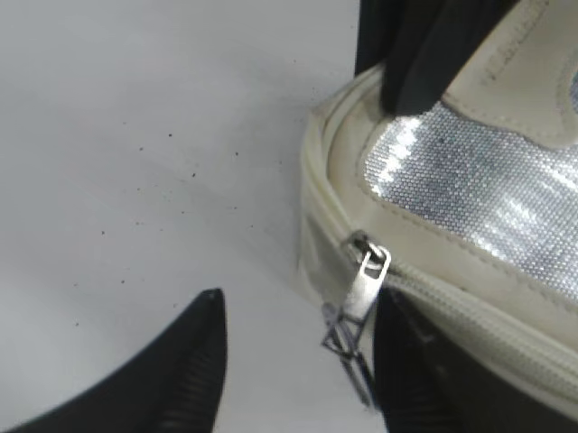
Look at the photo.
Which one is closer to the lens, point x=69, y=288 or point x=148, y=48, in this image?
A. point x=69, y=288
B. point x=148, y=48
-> A
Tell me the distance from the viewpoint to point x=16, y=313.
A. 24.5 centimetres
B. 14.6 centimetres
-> A
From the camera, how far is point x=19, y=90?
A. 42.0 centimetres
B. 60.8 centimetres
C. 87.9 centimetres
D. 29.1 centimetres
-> D
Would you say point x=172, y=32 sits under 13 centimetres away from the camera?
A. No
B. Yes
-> A
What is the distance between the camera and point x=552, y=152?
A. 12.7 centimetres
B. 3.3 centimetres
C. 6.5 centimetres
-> A
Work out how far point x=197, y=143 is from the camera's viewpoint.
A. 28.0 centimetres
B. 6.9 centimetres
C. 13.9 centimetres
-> A
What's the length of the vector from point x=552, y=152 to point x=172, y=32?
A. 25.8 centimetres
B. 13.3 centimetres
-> A
